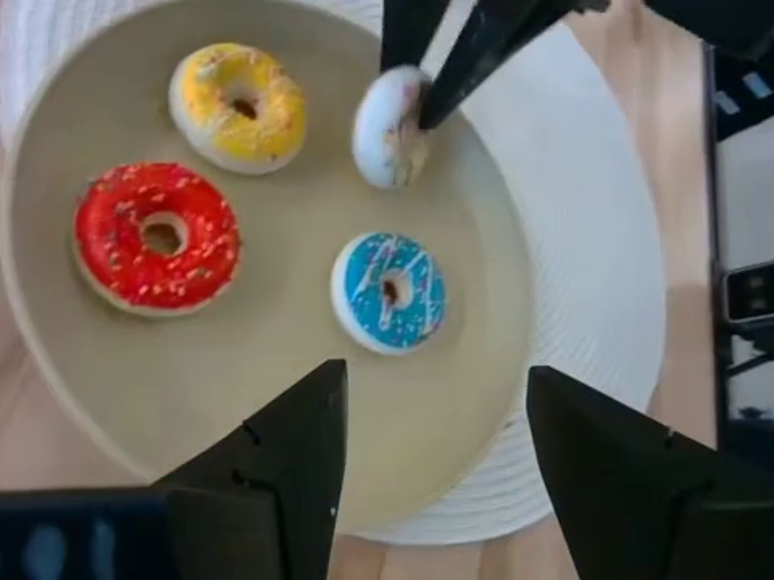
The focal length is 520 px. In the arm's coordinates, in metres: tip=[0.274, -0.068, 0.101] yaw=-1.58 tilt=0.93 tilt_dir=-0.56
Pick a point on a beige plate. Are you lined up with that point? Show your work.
Beige plate: pixel (70, 401)
Where the gripper would land, going straight down: (267, 439)
Gap right in the picture ≈ -0.063 m
Gap up in the picture ≈ 0.001 m
Picture right, in the arm's axes = (cos(yaw), sin(yaw)) = (cos(-1.58), sin(-1.58)) = (-0.009, -1.000)
Picture up, in the arm's axes = (-sin(yaw), cos(yaw)) = (1.000, -0.009)
Move = gap right × picture right + gap up × picture up = -0.063 × (-0.009, -1.000) + 0.001 × (1.000, -0.009) = (0.002, 0.063) m
New position = tip + move = (0.274, -0.068) + (0.002, 0.063) = (0.276, -0.005) m
Distance to move = √(0.002² + 0.063²) = 0.063 m
Lined up (within 0.02 m)? 0.063 ≥ 0.02, so no
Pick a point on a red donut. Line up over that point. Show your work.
Red donut: pixel (155, 237)
Where the gripper would land, going straight down: (267, 439)
Gap right in the picture ≈ -0.051 m
Gap up in the picture ≈ 0.055 m
Picture right, in the arm's axes = (cos(yaw), sin(yaw)) = (cos(-1.58), sin(-1.58)) = (-0.009, -1.000)
Picture up, in the arm's axes = (-sin(yaw), cos(yaw)) = (1.000, -0.009)
Move = gap right × picture right + gap up × picture up = -0.051 × (-0.009, -1.000) + 0.055 × (1.000, -0.009) = (0.055, 0.051) m
New position = tip + move = (0.274, -0.068) + (0.055, 0.051) = (0.329, -0.017) m
Distance to move = √(0.055² + 0.051²) = 0.075 m
Already lined up (within 0.02 m)? 0.075 ≥ 0.02, so no
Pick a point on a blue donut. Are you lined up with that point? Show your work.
Blue donut: pixel (392, 290)
Where the gripper would land, going straight down: (267, 439)
Gap right in the picture ≈ 0.038 m
Gap up in the picture ≈ 0.058 m
Picture right, in the arm's axes = (cos(yaw), sin(yaw)) = (cos(-1.58), sin(-1.58)) = (-0.009, -1.000)
Picture up, in the arm's axes = (-sin(yaw), cos(yaw)) = (1.000, -0.009)
Move = gap right × picture right + gap up × picture up = 0.038 × (-0.009, -1.000) + 0.058 × (1.000, -0.009) = (0.058, -0.039) m
New position = tip + move = (0.274, -0.068) + (0.058, -0.039) = (0.332, -0.107) m
Distance to move = √(0.058² + (-0.039)²) = 0.070 m
Lined up (within 0.02 m)? 0.070 ≥ 0.02, so no
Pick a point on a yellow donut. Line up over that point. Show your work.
Yellow donut: pixel (239, 107)
Where the gripper would land, going straight down: (267, 439)
Gap right in the picture ≈ -0.032 m
Gap up in the picture ≈ 0.115 m
Picture right, in the arm's axes = (cos(yaw), sin(yaw)) = (cos(-1.58), sin(-1.58)) = (-0.009, -1.000)
Picture up, in the arm's axes = (-sin(yaw), cos(yaw)) = (1.000, -0.009)
Move = gap right × picture right + gap up × picture up = -0.032 × (-0.009, -1.000) + 0.115 × (1.000, -0.009) = (0.115, 0.031) m
New position = tip + move = (0.274, -0.068) + (0.115, 0.031) = (0.389, -0.037) m
Distance to move = √(0.115² + 0.031²) = 0.119 m
Already lined up (within 0.02 m)? 0.119 ≥ 0.02, so no
